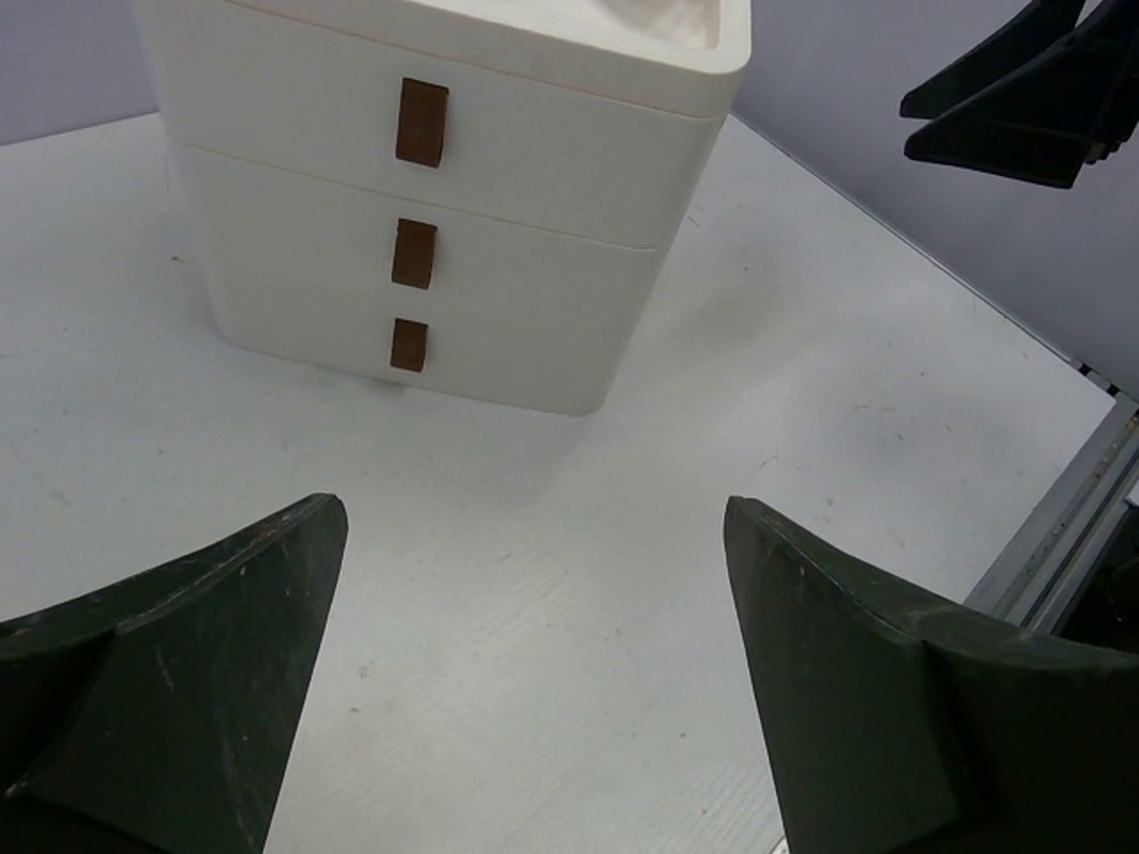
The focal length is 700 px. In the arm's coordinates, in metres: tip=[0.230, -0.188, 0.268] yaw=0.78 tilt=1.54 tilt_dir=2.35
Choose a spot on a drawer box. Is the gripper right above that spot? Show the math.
Drawer box: at (262, 88)
Spot straight below the gripper: (440, 771)
Error right in the image ≈ -0.121 m
Error up in the image ≈ 0.233 m
Image right, in the arm's axes = (cos(yaw), sin(yaw)) = (cos(0.78), sin(0.78)) = (0.711, 0.703)
Image up, in the arm's axes = (-sin(yaw), cos(yaw)) = (-0.703, 0.711)
Move = error right × image right + error up × image up = -0.121 × (0.711, 0.703) + 0.233 × (-0.703, 0.711) = (-0.250, 0.081) m
Goal = tip + move = (0.230, -0.188) + (-0.250, 0.081) = (-0.020, -0.107) m
Length of the move = √((-0.250)² + 0.081²) = 0.263 m
Lined up (within 0.02 m)? 0.263 ≥ 0.02, so no
